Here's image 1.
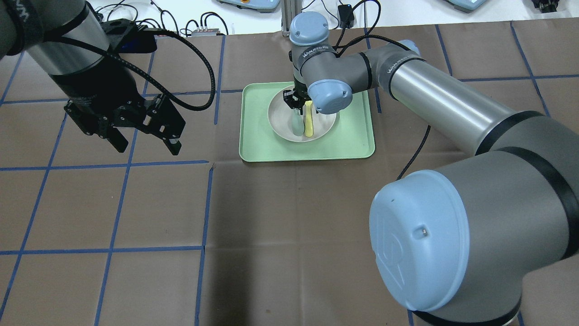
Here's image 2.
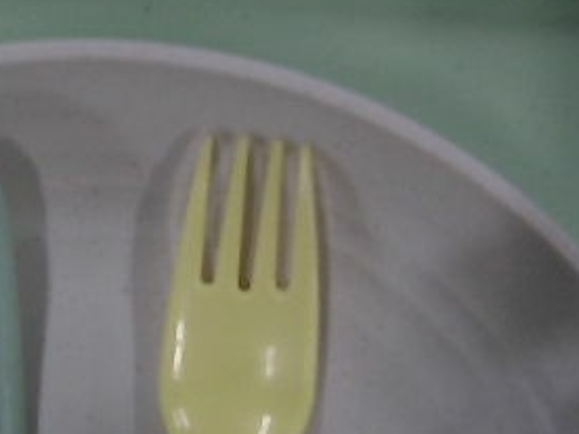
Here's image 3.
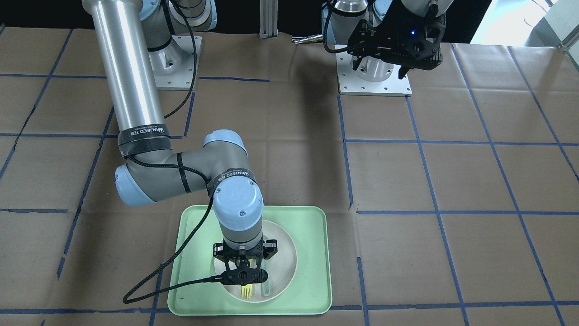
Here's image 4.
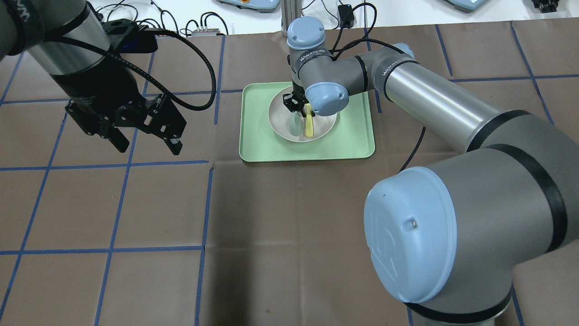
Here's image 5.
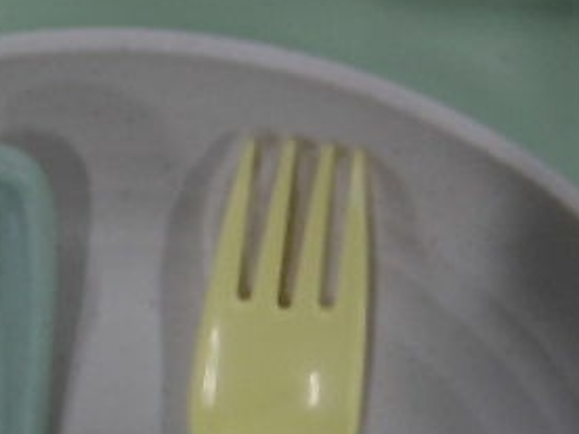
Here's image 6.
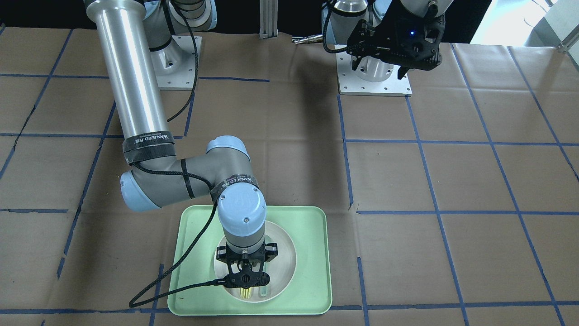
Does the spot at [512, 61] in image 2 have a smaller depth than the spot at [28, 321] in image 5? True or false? false
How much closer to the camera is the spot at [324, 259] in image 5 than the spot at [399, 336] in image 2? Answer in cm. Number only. 2.2
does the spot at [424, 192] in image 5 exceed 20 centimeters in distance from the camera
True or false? false
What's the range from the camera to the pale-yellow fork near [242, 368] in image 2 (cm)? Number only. 15.5
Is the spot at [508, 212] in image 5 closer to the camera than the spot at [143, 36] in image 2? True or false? true
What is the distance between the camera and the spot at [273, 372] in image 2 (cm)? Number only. 15.6
